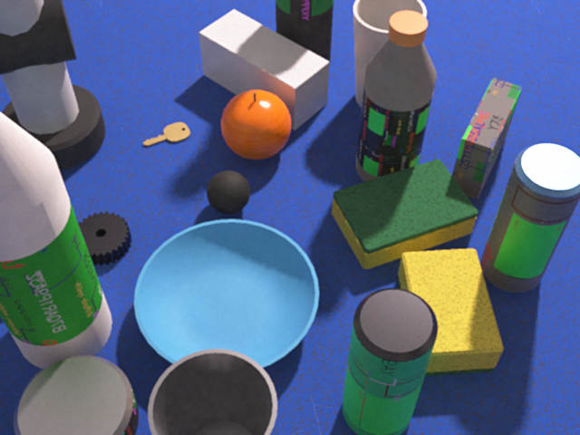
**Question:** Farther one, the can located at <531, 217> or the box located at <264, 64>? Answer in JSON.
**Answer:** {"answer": "box"}

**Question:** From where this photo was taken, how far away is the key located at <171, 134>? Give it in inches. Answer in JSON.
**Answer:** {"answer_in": 29.4}

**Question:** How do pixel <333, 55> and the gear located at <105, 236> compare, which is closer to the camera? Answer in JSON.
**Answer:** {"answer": "gear located at <105, 236>"}

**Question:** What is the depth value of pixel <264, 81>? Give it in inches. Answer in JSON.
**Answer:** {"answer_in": 29.0}

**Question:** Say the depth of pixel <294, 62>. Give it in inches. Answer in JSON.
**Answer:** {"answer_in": 28.9}

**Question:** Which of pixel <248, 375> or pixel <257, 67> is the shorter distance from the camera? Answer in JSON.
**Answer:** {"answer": "pixel <248, 375>"}

